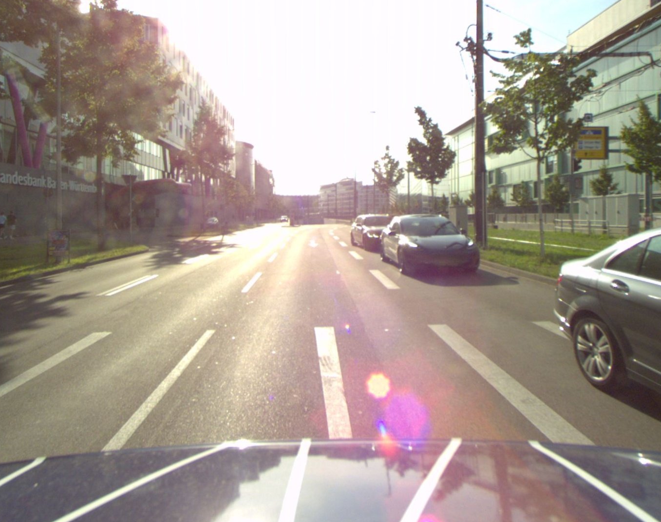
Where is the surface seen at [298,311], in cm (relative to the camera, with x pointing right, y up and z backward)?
(-57, -85, -774)

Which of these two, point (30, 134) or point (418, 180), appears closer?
point (418, 180)

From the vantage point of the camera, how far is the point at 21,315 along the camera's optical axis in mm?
7833

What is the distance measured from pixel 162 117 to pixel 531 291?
18.0 meters

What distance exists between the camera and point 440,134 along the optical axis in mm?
20798

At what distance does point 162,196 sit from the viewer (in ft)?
190

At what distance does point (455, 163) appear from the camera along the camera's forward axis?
826 inches

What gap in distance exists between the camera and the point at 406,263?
10744mm

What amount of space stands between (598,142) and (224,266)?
29.0 meters

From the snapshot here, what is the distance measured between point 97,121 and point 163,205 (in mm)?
43270

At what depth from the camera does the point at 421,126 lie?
21.4m

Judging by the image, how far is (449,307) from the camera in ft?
25.9

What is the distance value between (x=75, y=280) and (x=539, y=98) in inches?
531

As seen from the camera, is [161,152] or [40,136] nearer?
[40,136]

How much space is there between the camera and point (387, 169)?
3308 centimetres

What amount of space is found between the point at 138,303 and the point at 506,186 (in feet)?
247

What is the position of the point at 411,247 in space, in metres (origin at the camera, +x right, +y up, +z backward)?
(1.93, 0.35, -10.75)

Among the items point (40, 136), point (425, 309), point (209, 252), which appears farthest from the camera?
point (40, 136)

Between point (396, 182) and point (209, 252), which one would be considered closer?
point (209, 252)

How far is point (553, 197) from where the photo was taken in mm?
59323

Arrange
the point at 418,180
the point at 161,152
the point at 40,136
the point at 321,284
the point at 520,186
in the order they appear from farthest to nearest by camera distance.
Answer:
the point at 520,186 → the point at 161,152 → the point at 40,136 → the point at 418,180 → the point at 321,284

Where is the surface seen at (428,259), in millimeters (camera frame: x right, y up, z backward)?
(2231, 70, -10404)

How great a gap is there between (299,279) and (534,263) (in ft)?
20.7
